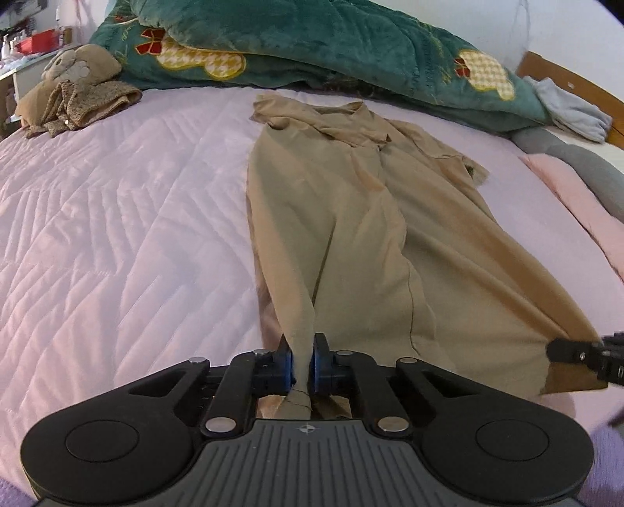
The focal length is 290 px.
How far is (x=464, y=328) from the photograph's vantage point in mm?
195

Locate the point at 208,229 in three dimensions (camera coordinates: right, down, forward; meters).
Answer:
(-0.085, -0.031, 0.244)

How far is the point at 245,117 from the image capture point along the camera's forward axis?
1.472 feet

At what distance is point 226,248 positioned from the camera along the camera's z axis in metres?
0.234

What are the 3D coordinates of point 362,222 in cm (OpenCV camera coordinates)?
(4.6, -3.5, 23.9)

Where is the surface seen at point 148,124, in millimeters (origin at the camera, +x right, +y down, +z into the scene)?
(-267, -238, 399)

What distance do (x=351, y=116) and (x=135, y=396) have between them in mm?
527

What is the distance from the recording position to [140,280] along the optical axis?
0.629 ft

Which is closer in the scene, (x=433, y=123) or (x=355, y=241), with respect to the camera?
(x=355, y=241)

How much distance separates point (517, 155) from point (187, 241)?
0.972 m

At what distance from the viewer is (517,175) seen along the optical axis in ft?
1.832

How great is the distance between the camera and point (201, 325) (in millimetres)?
185

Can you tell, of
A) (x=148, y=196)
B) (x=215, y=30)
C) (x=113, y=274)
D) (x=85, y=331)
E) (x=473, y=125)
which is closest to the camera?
(x=85, y=331)

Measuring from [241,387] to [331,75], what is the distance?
2.415ft

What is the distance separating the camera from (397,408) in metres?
0.064

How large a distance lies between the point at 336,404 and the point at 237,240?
0.529 feet

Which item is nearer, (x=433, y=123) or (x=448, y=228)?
(x=448, y=228)

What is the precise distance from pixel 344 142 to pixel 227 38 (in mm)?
399

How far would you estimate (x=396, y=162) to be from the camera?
340 mm

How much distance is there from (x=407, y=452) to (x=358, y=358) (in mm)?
49

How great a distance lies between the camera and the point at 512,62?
0.996m

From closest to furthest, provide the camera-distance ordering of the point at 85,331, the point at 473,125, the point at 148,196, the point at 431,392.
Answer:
1. the point at 431,392
2. the point at 85,331
3. the point at 148,196
4. the point at 473,125

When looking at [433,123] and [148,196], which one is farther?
[433,123]
